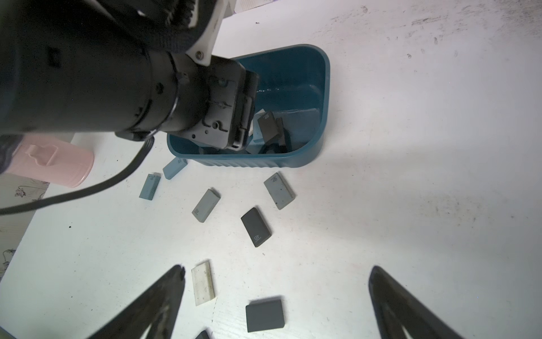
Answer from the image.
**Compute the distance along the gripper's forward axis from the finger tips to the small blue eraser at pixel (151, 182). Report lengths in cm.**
24.5 cm.

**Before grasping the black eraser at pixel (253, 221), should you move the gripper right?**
no

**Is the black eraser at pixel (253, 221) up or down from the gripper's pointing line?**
The gripper should go down.

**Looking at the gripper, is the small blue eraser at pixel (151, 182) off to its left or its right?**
Left, no doubt.

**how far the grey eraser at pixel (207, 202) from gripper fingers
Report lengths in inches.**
Around 9.1 in, I'd say.

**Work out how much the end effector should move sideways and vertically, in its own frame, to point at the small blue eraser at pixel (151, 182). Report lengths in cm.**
Shift 23.2 cm left and 9.5 cm down.

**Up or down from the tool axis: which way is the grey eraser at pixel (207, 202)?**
Move down.

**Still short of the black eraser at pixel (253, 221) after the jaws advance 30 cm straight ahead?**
no

